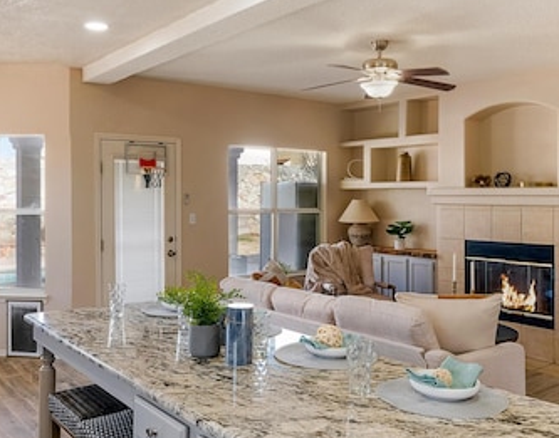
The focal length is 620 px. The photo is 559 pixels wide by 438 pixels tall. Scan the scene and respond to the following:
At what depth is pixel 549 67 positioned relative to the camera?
626 cm

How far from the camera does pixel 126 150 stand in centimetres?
629

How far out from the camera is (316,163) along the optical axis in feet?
27.7

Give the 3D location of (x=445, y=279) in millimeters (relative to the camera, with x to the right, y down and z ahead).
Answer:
(1866, 698, 7090)

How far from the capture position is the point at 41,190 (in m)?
5.99

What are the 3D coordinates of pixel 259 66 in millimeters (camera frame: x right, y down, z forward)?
(-210, -1460, 6068)

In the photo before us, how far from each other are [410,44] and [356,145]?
10.6 feet

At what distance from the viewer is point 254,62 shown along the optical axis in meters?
5.92

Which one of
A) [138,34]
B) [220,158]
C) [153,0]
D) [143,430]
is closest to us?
[143,430]

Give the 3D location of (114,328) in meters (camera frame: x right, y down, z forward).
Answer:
(-0.72, 0.48, 2.62)

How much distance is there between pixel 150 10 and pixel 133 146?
227 centimetres

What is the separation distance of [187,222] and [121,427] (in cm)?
465

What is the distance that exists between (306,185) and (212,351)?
6.20m

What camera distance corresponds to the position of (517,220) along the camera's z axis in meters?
6.39

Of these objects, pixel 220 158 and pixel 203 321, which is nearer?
pixel 203 321

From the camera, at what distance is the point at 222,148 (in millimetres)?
7130

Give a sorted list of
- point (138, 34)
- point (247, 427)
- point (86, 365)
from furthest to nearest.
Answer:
point (138, 34)
point (86, 365)
point (247, 427)

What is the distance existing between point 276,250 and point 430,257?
1903 millimetres

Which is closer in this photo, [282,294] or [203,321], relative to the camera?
[203,321]

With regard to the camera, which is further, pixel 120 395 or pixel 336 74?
pixel 336 74

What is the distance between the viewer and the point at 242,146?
743 centimetres

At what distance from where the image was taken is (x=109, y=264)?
242 inches

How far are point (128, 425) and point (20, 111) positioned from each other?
4.49m
